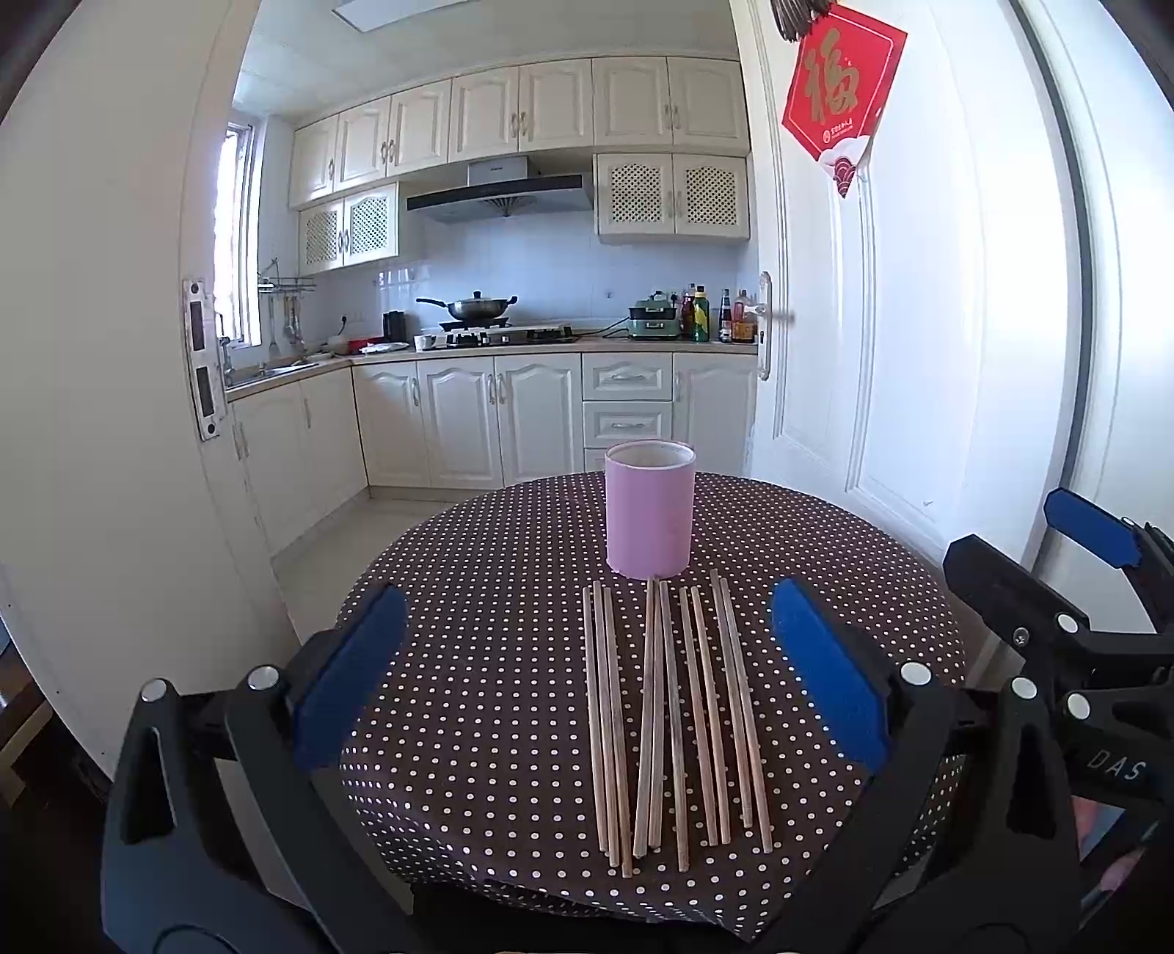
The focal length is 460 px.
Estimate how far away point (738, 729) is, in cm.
22.2
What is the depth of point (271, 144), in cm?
162.8
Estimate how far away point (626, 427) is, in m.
2.01
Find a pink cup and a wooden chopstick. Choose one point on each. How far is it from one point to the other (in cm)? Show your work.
Pink cup: pixel (650, 475), depth ≈ 35.8 cm
Wooden chopstick: pixel (666, 610), depth ≈ 33.6 cm
Offset in the image plane ≈ 10.6 cm
Depth offset = 35.8 - 33.6 = 2.2 cm
Straight-line distance = √(offset in the image plane² + depth offset²) = √(10.6² + 2.2²) = 10.8 cm
